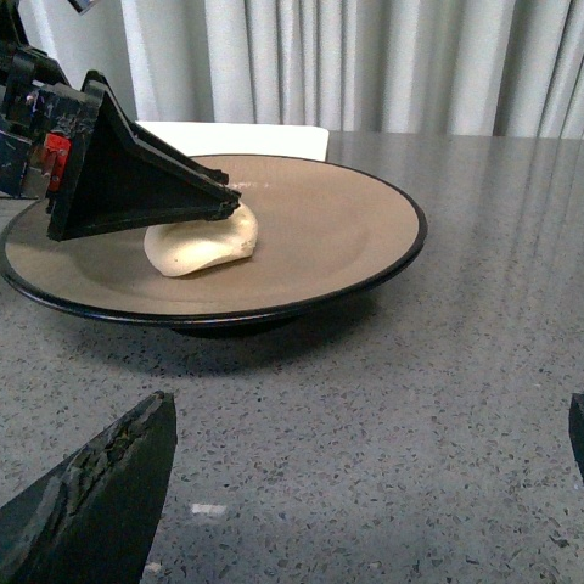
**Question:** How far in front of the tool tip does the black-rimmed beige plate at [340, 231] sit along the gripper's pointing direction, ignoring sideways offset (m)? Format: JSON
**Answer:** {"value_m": 0.205}

